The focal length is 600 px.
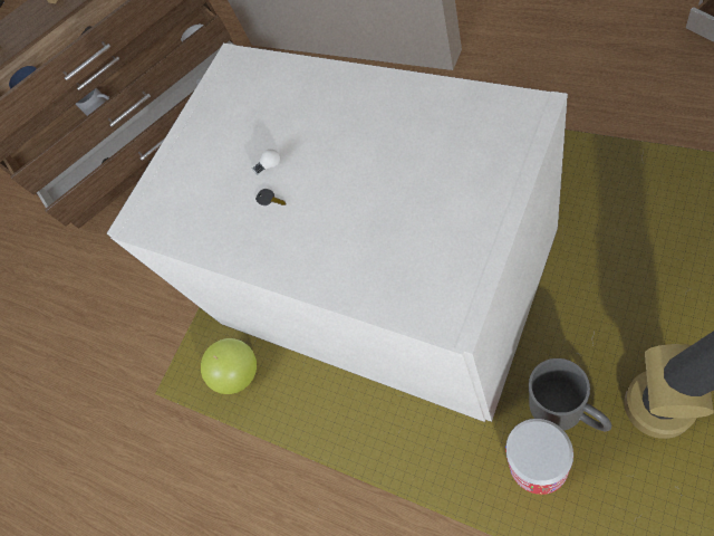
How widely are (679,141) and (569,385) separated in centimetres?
124.1

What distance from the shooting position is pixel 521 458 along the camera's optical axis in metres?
0.69

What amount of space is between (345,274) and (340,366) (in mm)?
304

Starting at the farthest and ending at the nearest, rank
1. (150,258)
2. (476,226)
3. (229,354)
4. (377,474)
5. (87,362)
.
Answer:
(87,362) → (229,354) → (377,474) → (150,258) → (476,226)

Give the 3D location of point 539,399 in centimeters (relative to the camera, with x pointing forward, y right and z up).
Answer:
(81.7, 24.7, -17.7)

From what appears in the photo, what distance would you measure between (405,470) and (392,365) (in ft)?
0.59

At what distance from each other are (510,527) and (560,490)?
79 millimetres

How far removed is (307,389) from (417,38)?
57.26 inches

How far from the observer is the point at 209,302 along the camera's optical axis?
862 millimetres

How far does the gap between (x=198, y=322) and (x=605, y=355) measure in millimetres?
636

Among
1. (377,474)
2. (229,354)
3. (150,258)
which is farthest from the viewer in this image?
(229,354)

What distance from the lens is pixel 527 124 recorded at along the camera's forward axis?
65.6 centimetres

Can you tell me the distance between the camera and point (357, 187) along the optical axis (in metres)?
0.68

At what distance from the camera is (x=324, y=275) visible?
0.64 m

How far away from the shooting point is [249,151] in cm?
74.2

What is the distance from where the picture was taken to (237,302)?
30.65 inches

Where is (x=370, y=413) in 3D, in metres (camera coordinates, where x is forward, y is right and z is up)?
(0.872, 0.020, -0.210)

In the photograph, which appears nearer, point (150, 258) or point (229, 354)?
point (150, 258)

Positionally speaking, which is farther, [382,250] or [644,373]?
[644,373]

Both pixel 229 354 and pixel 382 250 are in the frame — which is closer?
pixel 382 250

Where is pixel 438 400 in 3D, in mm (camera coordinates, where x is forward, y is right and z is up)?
(822, 112, -180)

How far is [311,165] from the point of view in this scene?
707mm

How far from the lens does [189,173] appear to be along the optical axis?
0.75 metres
